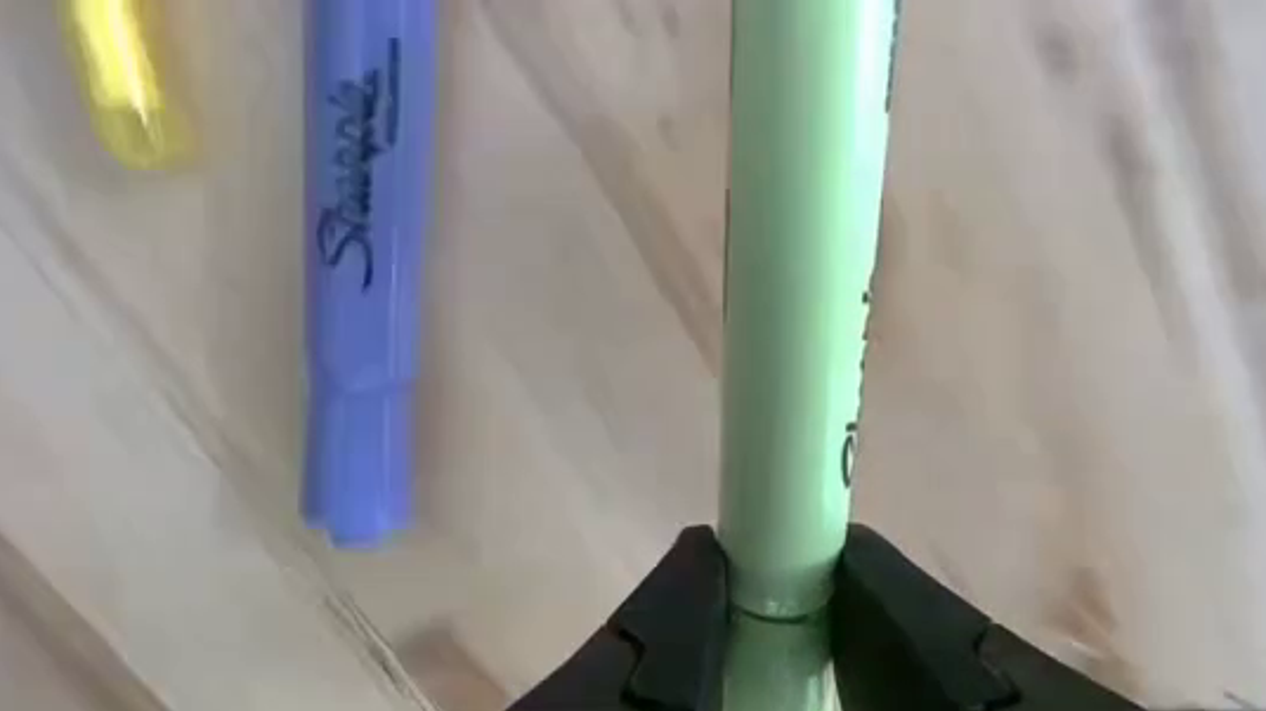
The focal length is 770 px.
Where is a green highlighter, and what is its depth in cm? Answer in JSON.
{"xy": [813, 46], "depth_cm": 7.3}
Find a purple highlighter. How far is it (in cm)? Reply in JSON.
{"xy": [372, 36], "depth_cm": 11.2}
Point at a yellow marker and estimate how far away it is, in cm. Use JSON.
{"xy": [140, 121], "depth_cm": 11.5}
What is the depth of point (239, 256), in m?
0.126
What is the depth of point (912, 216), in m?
0.137
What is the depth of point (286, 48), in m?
0.118
